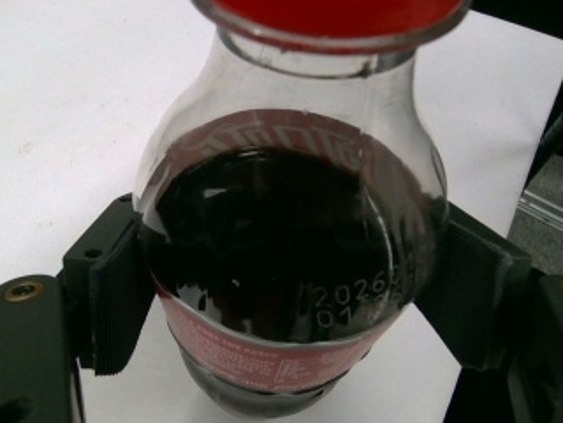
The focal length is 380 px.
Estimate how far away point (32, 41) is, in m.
0.316
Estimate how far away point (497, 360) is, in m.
0.079
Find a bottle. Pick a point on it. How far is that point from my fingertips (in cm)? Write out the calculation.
Where the fingertips would meet: pixel (284, 218), depth ≈ 11.2 cm
Bottle: pixel (289, 192), depth ≈ 6.5 cm
Ahead = object depth − fingertip depth = 6.5 − 11.2 = -4.7 cm
Right of the fingertips ≈ -0.3 cm
Down from the fingertips ≈ -0.5 cm
Straight-line distance = √(ahead² + right² + down²) = √((-4.7)² + (-0.3)² + (-0.5)²) = 4.7 cm
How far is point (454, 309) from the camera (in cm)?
8.7
